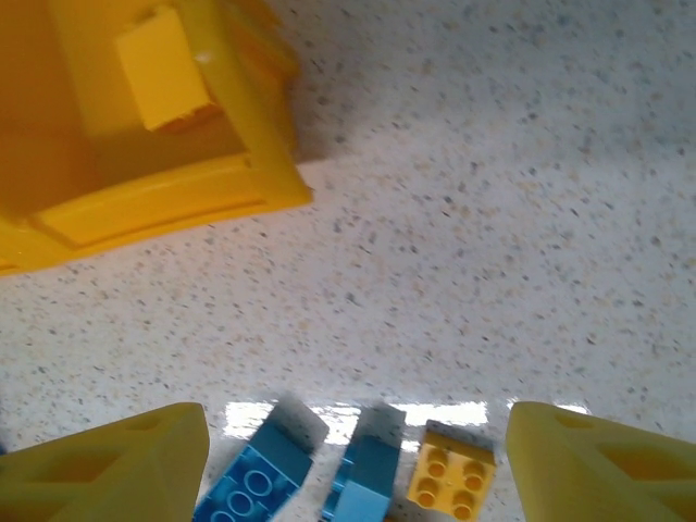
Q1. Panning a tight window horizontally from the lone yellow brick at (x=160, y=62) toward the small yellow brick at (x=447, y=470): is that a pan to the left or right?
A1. right

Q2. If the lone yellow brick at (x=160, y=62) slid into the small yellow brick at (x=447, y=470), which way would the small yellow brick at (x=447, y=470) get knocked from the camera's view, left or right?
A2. right

